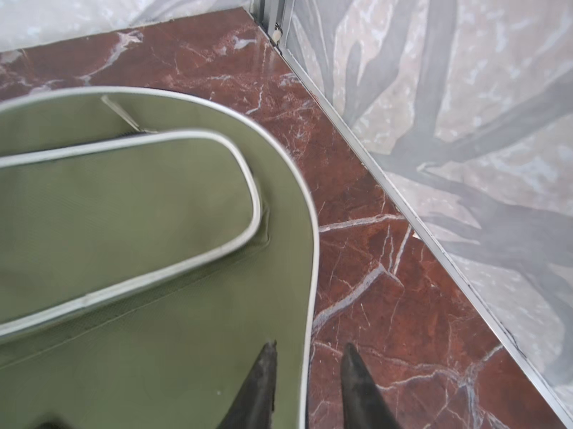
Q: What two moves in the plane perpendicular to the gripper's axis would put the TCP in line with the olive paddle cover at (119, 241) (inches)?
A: Approximately 4.0 inches to the left and 0.7 inches up.
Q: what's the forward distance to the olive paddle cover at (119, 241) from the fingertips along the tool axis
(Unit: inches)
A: 1.9 inches.
